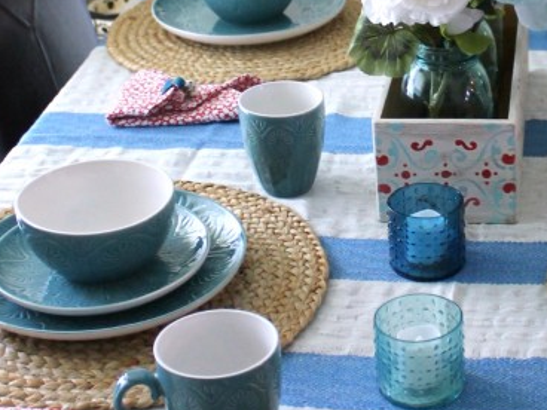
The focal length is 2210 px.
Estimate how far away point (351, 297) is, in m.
1.849
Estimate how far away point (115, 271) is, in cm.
182.4
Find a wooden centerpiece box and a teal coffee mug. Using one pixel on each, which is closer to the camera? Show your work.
Wooden centerpiece box: pixel (461, 143), depth ≈ 195.8 cm
Teal coffee mug: pixel (211, 388), depth ≈ 156.8 cm
Depths: 156.8 < 195.8
Closer to the camera: teal coffee mug
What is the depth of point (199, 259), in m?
1.856
